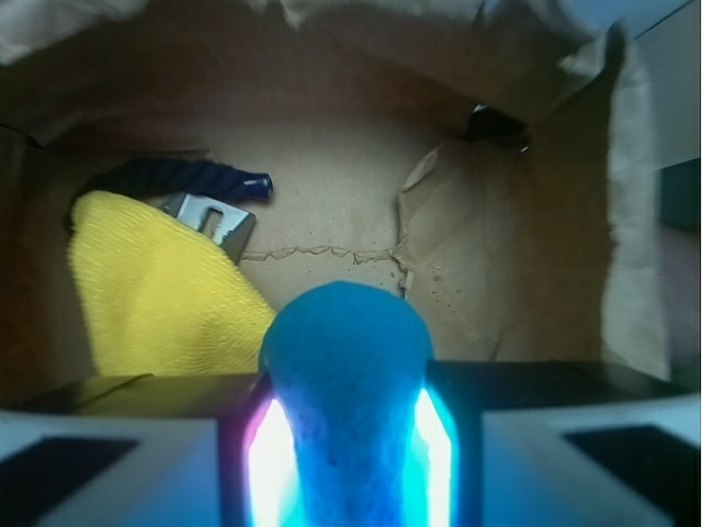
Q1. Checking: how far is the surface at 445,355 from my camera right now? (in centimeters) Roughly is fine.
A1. 20 cm

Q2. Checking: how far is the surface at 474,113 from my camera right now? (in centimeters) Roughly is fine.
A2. 20 cm

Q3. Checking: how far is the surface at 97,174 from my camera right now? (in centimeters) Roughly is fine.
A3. 19 cm

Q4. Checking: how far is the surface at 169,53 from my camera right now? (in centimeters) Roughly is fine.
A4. 16 cm

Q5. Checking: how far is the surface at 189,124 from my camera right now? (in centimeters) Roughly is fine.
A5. 20 cm

